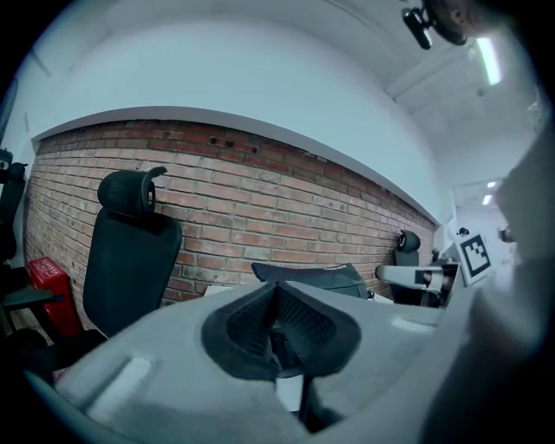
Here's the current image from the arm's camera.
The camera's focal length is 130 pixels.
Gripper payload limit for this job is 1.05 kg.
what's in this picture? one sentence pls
A fisheye wrist-camera view of a room with a brick wall, dark chairs and a pale surface behind a dark gripper.
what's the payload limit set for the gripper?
1.05 kg
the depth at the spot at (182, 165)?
About 0.463 m.
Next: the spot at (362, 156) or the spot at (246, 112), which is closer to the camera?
The spot at (246, 112).
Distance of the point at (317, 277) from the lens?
About 0.270 m.
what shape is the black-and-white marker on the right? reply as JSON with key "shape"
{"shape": "square"}
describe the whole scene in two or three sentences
The view is a wide fisheye shot with dark gripper parts at the bottom centre over a pale surface. Behind it are a brick wall with white wall above, a black high-backed chair on the left and another dark chair further right. There's a red object at the left and a black-and-white square marker at the right.
